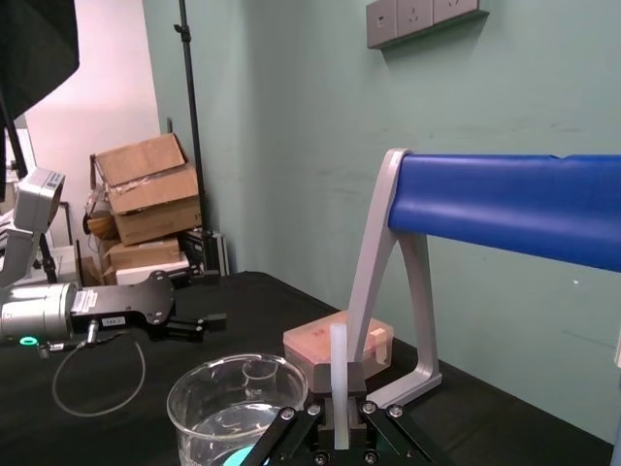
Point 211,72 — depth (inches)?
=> 63.8 inches
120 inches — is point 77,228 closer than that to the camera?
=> Yes
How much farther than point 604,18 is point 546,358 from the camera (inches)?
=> 5.6 inches
